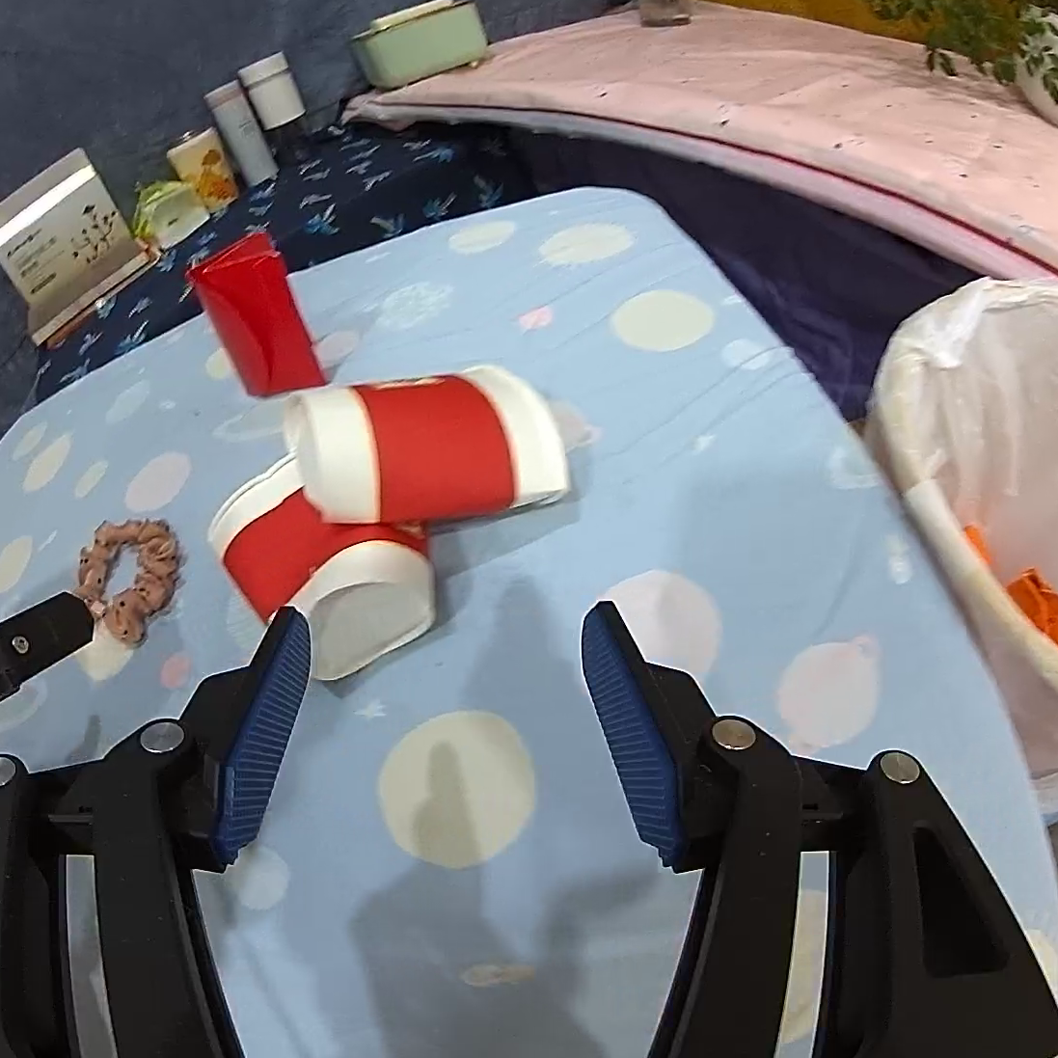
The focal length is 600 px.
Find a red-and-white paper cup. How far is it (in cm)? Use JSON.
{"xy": [471, 444], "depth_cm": 20.5}
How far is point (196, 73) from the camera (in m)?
0.75
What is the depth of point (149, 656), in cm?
24.5
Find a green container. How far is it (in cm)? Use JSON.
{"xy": [428, 39], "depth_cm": 73.4}
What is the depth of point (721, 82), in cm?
47.1
